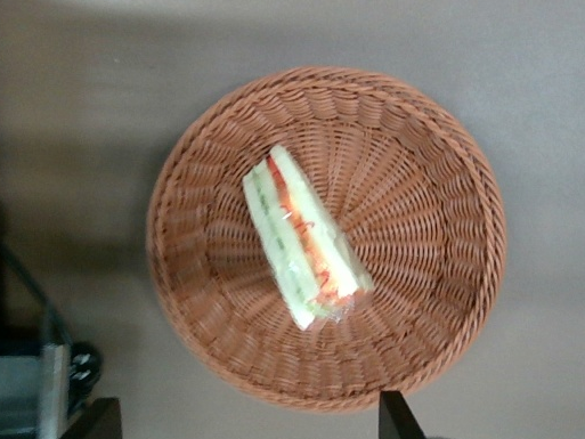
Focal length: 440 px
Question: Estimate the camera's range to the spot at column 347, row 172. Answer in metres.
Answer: 0.382 metres

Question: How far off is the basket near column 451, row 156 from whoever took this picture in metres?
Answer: 0.344 metres

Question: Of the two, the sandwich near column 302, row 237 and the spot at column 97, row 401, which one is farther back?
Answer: The sandwich near column 302, row 237

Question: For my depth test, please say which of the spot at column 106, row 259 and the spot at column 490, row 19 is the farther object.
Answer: The spot at column 106, row 259

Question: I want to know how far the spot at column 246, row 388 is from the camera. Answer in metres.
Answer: 0.393 metres

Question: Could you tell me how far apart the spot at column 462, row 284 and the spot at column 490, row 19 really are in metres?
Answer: 0.221 metres

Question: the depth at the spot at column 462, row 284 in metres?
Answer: 0.371 metres

